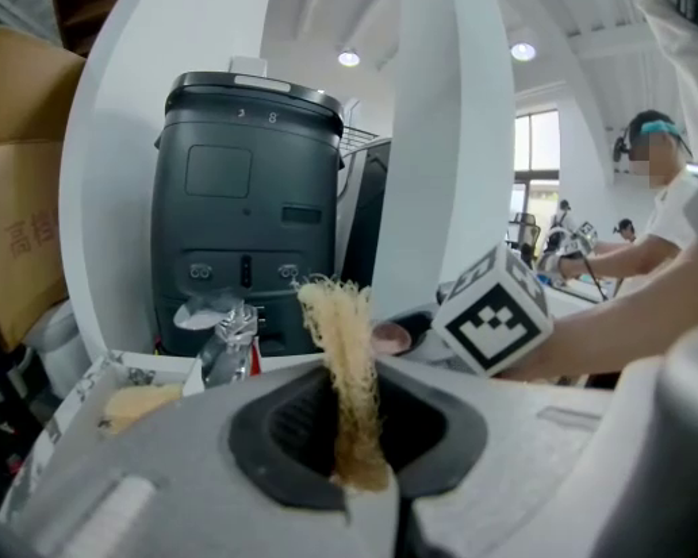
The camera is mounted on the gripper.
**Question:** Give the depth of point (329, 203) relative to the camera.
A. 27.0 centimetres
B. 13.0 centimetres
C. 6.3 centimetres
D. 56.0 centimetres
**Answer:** D. 56.0 centimetres

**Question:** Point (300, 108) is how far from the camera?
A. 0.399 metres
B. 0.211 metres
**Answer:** A. 0.399 metres

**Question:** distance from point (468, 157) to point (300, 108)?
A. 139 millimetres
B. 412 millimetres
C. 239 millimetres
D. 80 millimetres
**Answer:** B. 412 millimetres

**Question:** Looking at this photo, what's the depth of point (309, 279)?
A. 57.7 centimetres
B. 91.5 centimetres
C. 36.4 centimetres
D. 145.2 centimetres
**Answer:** A. 57.7 centimetres

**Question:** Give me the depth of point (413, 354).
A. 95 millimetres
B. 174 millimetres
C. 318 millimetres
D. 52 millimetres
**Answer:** B. 174 millimetres

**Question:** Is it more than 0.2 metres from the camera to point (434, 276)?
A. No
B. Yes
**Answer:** B. Yes

